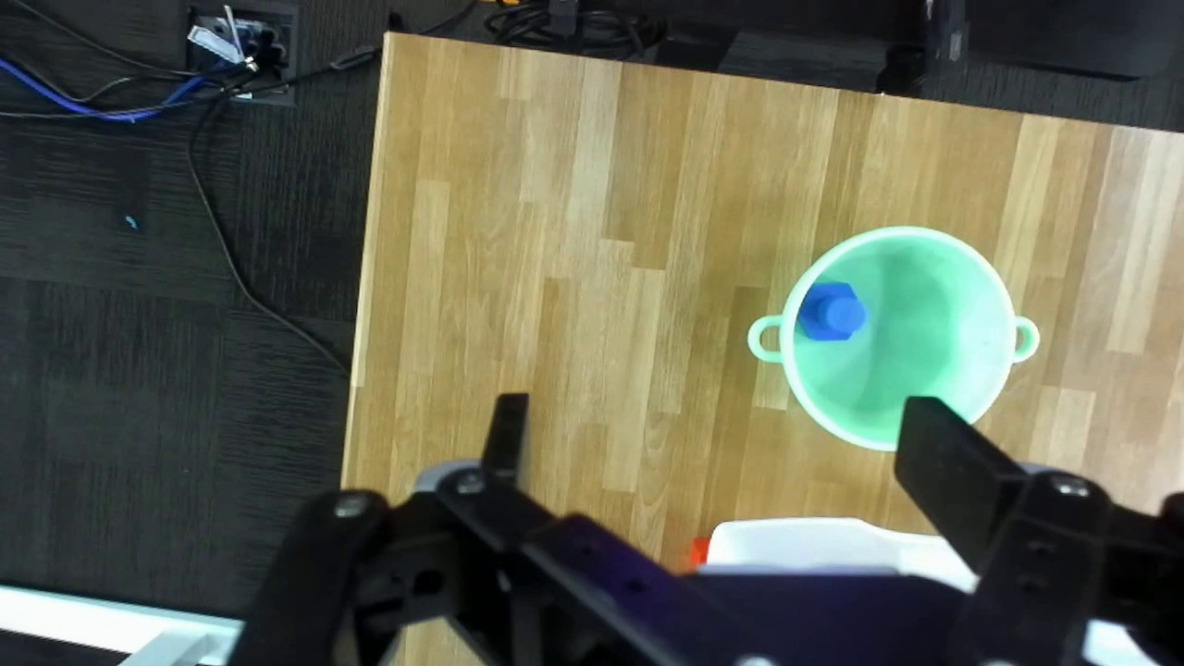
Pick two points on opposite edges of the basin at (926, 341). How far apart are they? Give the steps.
Physical span ≈ 15.7 cm
Edges: (812, 418), (984, 258)
Span in pixels = √((984 − 812)² + (418 − 258)²) = 235 px
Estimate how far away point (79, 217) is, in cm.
131.0
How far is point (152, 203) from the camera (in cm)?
129.9
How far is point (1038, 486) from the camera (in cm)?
11.7
